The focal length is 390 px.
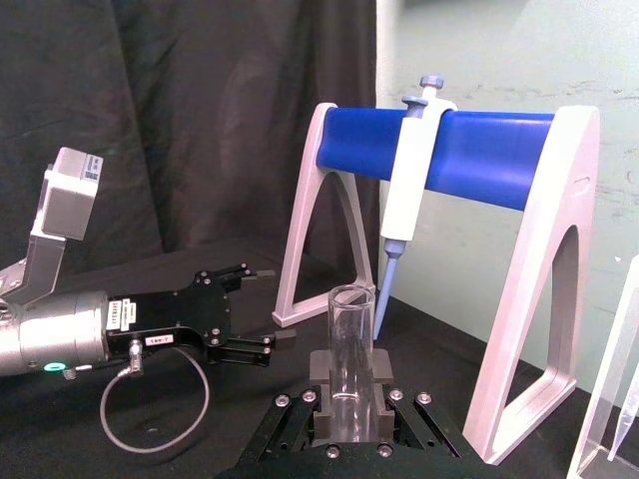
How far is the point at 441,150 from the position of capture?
13.08 inches

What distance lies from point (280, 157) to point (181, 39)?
0.906ft

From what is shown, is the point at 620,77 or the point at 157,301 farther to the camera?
the point at 620,77

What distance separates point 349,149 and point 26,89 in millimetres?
478

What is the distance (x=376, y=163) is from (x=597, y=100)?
40.9cm

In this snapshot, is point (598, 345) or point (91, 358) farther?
point (598, 345)

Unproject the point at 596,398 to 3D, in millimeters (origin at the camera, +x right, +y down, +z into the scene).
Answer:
(194, 111, 273)

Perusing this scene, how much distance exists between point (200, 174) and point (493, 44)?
56.9 cm

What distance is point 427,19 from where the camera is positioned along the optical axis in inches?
29.52

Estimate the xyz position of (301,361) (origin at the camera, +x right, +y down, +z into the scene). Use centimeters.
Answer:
(-2.0, 13.8, 44.7)

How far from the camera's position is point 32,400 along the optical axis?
39.2 centimetres

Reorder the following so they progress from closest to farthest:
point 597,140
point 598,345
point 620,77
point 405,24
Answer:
point 597,140 < point 620,77 < point 598,345 < point 405,24

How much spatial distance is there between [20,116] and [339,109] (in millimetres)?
465

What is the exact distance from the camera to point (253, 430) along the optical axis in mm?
358

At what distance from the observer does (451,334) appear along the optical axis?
480mm

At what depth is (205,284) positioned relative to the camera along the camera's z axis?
0.359 m

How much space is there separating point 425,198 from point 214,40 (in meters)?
0.513

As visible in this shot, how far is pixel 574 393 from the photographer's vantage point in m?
0.384

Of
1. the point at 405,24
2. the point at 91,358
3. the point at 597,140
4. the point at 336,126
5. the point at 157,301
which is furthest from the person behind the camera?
the point at 405,24

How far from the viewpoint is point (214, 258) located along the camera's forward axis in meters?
0.719

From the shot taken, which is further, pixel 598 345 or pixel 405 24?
pixel 405 24

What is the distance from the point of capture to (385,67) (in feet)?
2.781

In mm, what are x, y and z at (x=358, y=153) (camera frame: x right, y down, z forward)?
(43, -92, 417)
